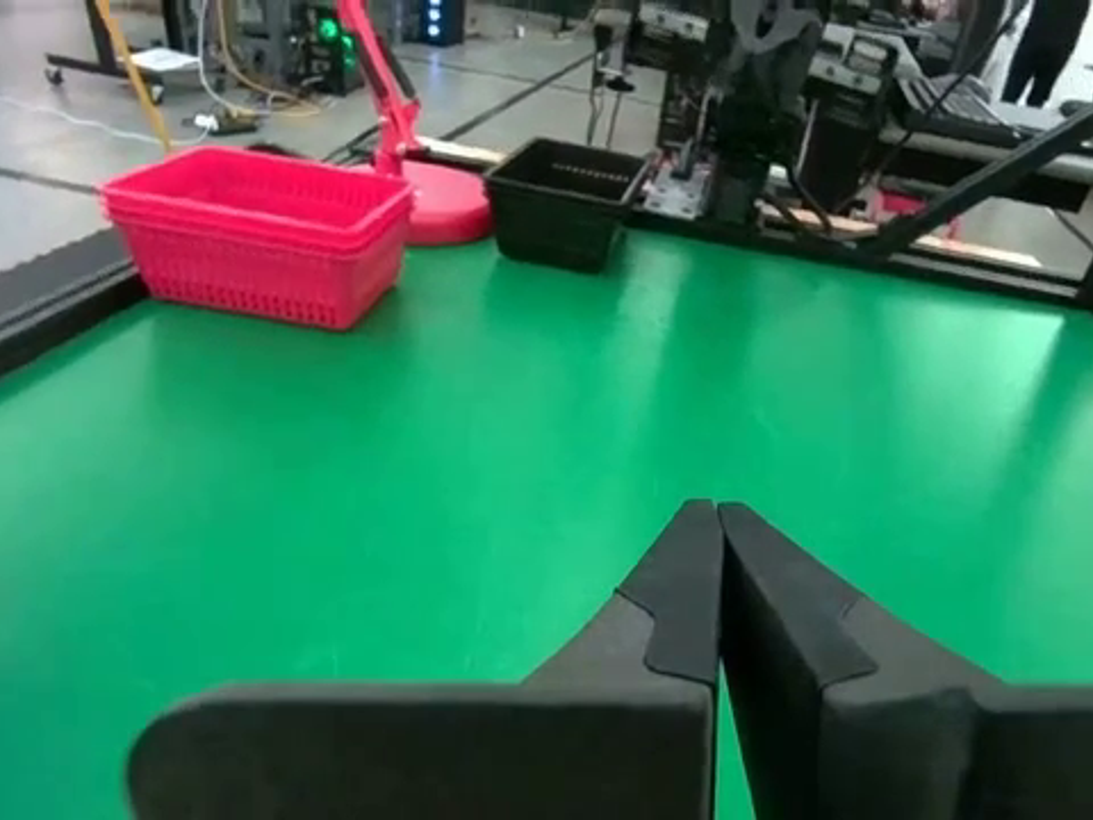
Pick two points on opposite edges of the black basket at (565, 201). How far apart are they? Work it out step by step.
Actual size ~ 10.5 cm
Opposite edges: (488, 190), (624, 217)
Size in pixels = sqrt((624 - 488)**2 + (217 - 190)**2) = 139 px
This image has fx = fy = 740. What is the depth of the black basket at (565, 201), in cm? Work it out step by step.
Depth = focal length * actual size / size in pixels = 740 * 10.5 / 139 = 55.9 cm
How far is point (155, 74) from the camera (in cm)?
352.4
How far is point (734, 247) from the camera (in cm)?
69.7
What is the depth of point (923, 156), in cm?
101.3
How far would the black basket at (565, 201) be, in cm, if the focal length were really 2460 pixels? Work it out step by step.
Depth = focal length * actual size / size in pixels = 2460 * 10.5 / 139 = 185.8 cm
